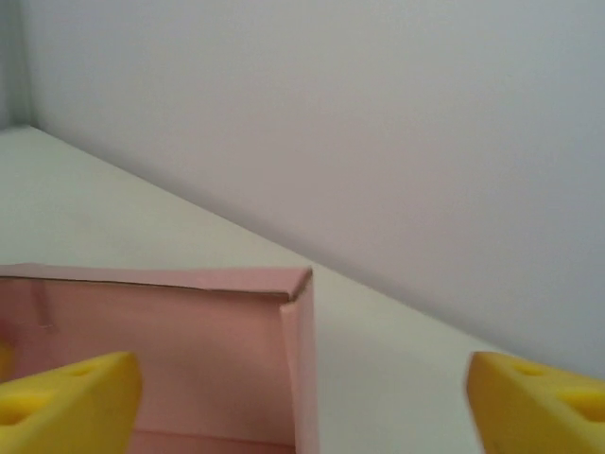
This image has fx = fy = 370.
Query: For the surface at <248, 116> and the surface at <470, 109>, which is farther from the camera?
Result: The surface at <248, 116>
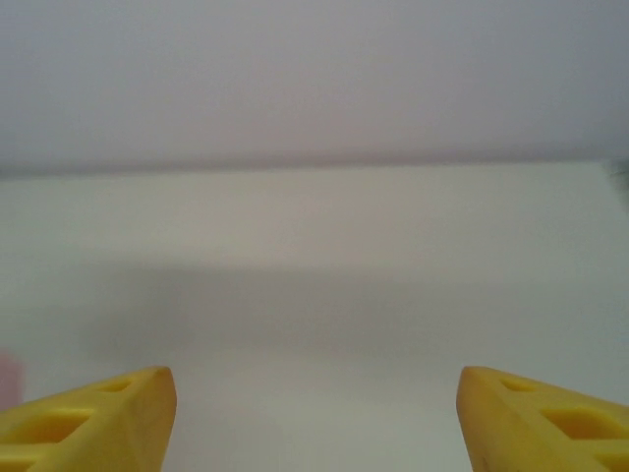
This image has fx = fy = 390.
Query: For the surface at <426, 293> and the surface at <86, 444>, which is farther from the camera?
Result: The surface at <426, 293>
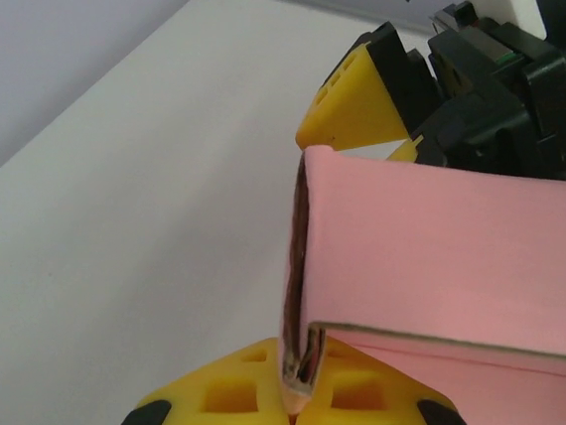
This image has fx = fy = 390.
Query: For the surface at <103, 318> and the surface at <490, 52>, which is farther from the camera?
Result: The surface at <103, 318>
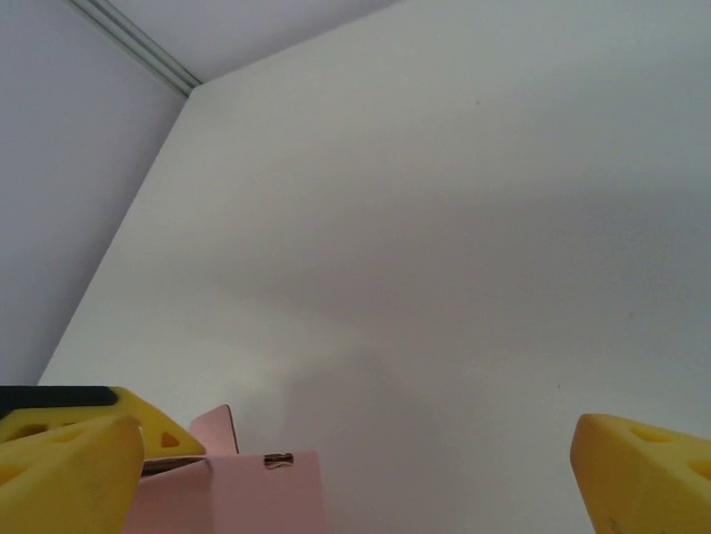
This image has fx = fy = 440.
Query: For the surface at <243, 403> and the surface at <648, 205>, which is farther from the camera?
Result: The surface at <243, 403>
